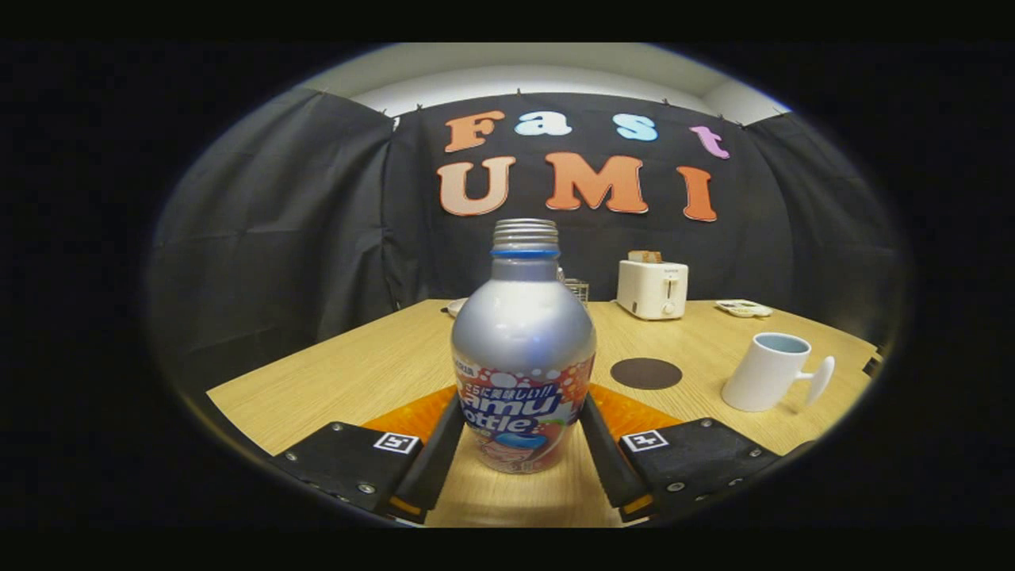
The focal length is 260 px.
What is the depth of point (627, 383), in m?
0.272
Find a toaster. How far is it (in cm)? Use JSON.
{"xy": [650, 282], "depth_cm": 50.9}
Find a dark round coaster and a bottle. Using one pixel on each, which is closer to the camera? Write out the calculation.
Dark round coaster: at (639, 373), depth ≈ 29.2 cm
Bottle: at (523, 331), depth ≈ 9.4 cm
Comparison: 9.4 < 29.2
Answer: bottle
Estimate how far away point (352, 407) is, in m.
0.215
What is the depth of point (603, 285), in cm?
84.0
